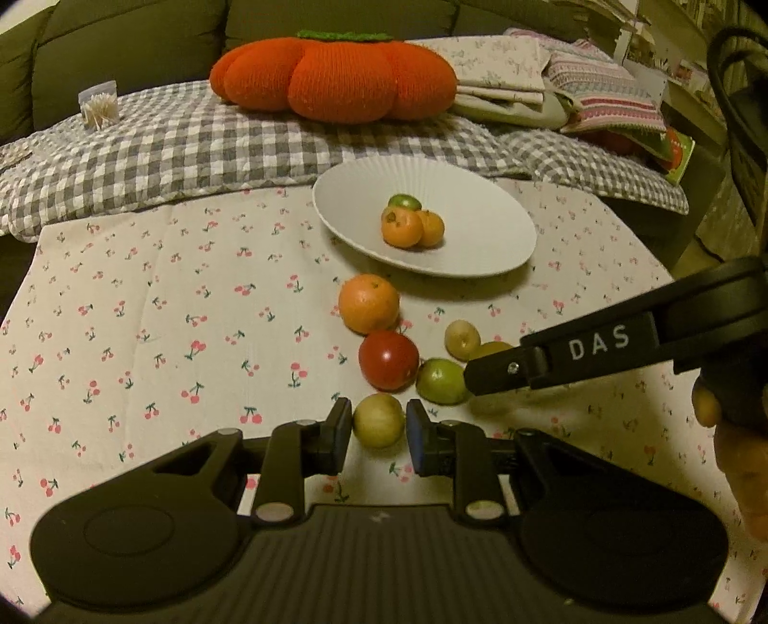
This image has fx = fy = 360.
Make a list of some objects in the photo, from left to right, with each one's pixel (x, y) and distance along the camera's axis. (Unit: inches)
checkered quilt: [172, 142]; 13.3 in
orange pumpkin cushion: [339, 81]; 13.3 in
orange fruit: [368, 303]; 9.4 in
red tomato: [389, 360]; 8.4 in
orange fruit: [401, 228]; 11.5 in
green lime: [405, 201]; 13.5 in
orange fruit: [433, 225]; 12.4 in
white plate: [488, 233]; 13.5 in
folded floral fabric: [492, 62]; 21.9 in
folded floral fabric: [510, 96]; 21.2 in
patterned pillow: [556, 158]; 19.8 in
patterned pillow: [609, 97]; 20.7 in

